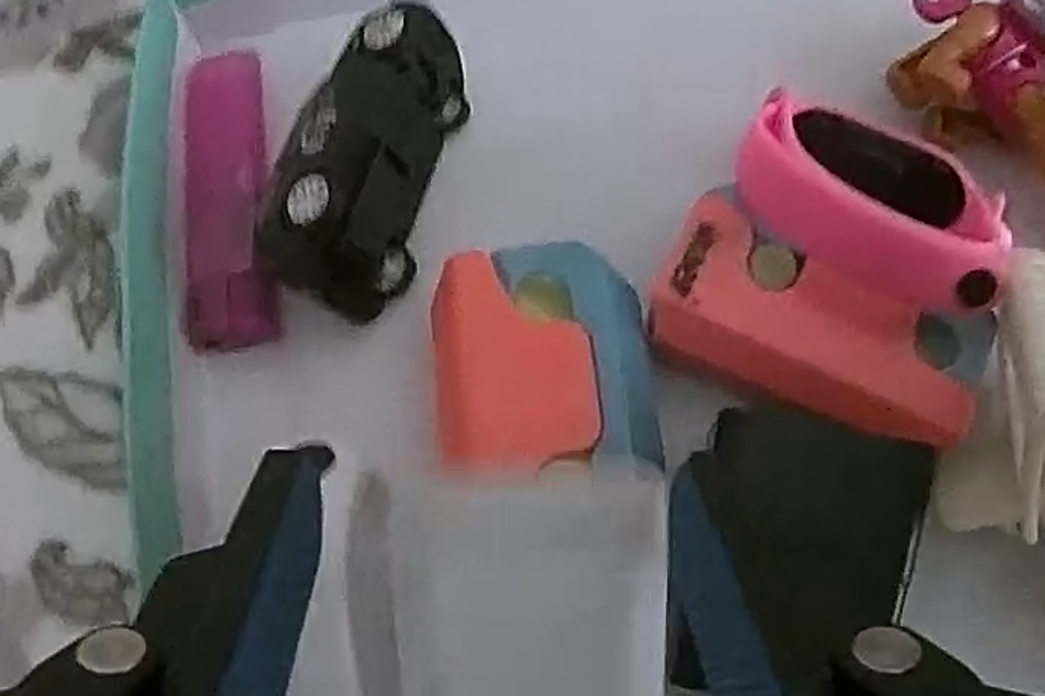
<question>If the pink watch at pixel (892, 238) slid sideways at a constant speed, which way, left or right, would get it out of the photo sooner?
A. right B. left</question>
<answer>A. right</answer>
<question>If one sentence says the pink watch is not left of centre and another says the pink watch is not right of centre, which sentence is correct, the second or the first?
A. the first B. the second</question>
<answer>A. the first</answer>
<question>To set a sponge in the opposite half of the image from the black toy car, should the robot put it in the right or left half?
A. right B. left</question>
<answer>A. right</answer>
